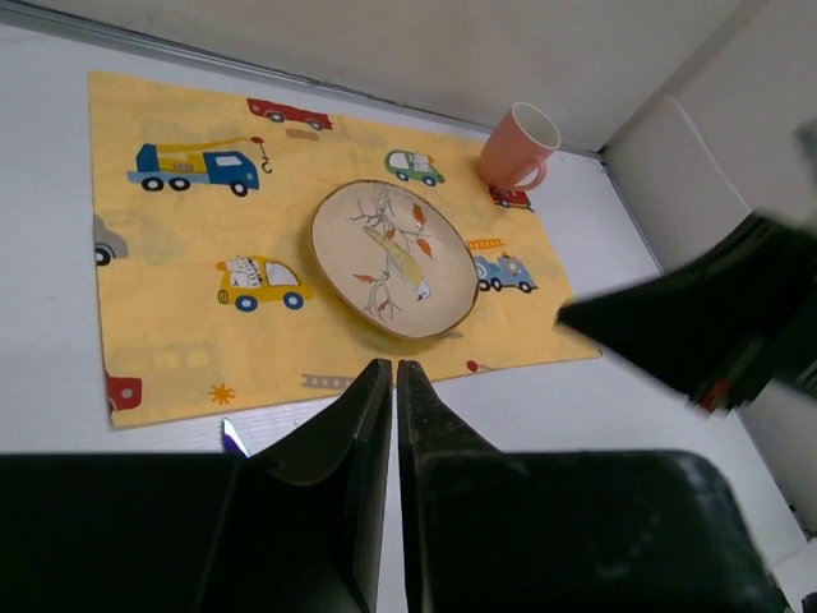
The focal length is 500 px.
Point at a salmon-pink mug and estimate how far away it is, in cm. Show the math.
Location: (517, 146)
Opposite edges: (499, 191), (540, 110)
Size in pixels = sqrt((540 - 499)^2 + (191 - 110)^2) = 91 px
True size ≈ 12.0 cm
Distance = focal length * true size / size in pixels = 500 * 12.0 / 91 = 65.9 cm
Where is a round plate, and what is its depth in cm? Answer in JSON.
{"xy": [393, 258], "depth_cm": 54.8}
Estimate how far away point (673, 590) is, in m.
0.028
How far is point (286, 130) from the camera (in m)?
0.571
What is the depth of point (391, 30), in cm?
63.1
